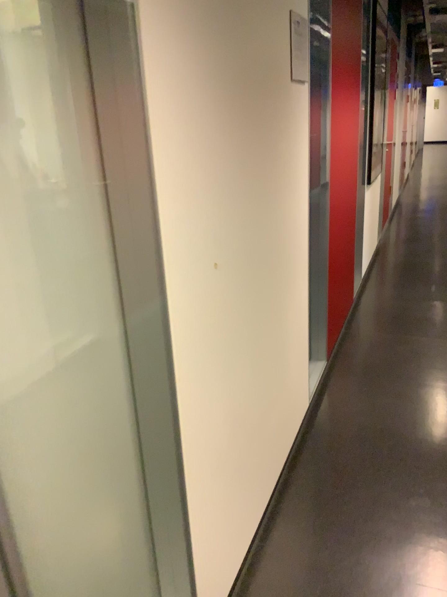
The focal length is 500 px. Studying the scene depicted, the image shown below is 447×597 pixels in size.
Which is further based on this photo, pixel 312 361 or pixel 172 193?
pixel 312 361

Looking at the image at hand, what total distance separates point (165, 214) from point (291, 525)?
4.38 ft

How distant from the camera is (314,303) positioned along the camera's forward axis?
7.82 feet

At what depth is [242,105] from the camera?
1.31m

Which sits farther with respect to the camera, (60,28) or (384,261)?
(384,261)

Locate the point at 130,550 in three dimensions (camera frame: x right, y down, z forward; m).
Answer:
(-0.21, 0.59, 1.14)

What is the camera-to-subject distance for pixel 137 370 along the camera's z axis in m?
1.06

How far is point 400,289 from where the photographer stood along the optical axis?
4.12 meters

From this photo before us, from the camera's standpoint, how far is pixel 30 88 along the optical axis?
29.5 inches

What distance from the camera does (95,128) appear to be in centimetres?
91

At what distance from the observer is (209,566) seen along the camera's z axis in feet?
4.38

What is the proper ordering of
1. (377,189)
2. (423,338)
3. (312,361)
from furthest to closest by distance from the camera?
(377,189)
(423,338)
(312,361)

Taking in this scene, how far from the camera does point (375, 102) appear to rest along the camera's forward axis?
4.53 m

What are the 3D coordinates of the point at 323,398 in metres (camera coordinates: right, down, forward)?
(0.52, 0.55, 2.58)

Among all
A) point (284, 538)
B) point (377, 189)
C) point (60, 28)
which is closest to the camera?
point (60, 28)

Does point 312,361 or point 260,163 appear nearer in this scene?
point 260,163

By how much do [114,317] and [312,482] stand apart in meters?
1.34

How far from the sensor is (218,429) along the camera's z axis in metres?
1.31

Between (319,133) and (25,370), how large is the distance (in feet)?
5.85

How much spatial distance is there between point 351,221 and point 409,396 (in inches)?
43.9

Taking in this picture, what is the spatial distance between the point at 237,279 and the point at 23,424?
736mm

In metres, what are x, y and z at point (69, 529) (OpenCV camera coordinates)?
(-0.28, 0.44, 0.92)

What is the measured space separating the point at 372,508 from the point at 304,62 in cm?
169
